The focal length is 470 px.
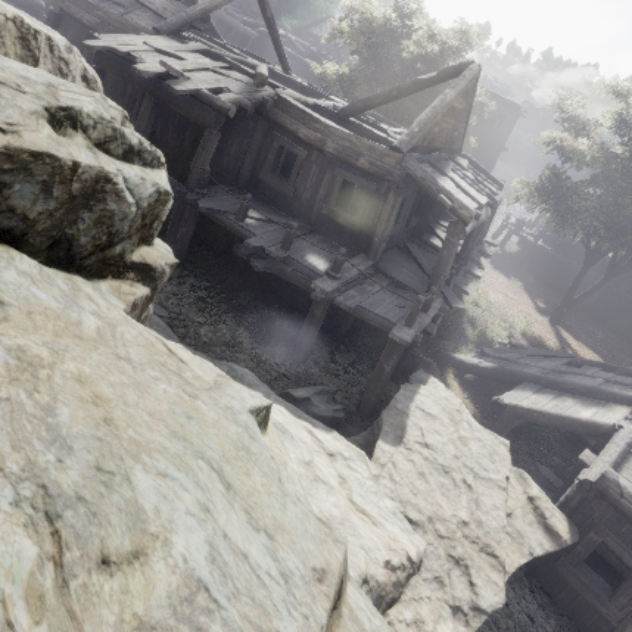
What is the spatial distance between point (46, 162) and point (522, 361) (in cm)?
1677

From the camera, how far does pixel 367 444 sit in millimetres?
9542

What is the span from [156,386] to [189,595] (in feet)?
5.21

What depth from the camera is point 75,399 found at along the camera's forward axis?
231 cm

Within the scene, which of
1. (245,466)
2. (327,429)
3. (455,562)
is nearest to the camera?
(245,466)

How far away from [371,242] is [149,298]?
8.48 metres

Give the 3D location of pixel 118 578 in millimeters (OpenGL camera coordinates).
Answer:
(-617, -810, -1595)

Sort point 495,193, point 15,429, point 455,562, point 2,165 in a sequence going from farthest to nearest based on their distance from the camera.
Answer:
point 495,193
point 455,562
point 2,165
point 15,429

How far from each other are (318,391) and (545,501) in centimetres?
526

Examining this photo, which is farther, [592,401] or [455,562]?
[592,401]

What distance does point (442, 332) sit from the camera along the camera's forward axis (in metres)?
18.6

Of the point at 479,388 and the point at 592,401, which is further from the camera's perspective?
the point at 479,388

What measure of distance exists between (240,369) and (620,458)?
27.4 ft

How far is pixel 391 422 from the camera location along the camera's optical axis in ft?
32.2

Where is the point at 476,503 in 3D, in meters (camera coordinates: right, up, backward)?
(2.88, -3.28, -8.75)

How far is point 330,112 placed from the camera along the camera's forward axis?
1539 cm

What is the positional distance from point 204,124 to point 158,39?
177 inches

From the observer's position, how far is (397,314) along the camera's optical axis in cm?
1167

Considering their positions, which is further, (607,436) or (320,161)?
(320,161)

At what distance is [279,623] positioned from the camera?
1875 millimetres

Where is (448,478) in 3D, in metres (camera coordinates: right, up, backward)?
(2.47, -2.94, -9.05)

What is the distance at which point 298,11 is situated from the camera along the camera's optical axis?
47017 millimetres

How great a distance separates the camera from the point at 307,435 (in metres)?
8.59
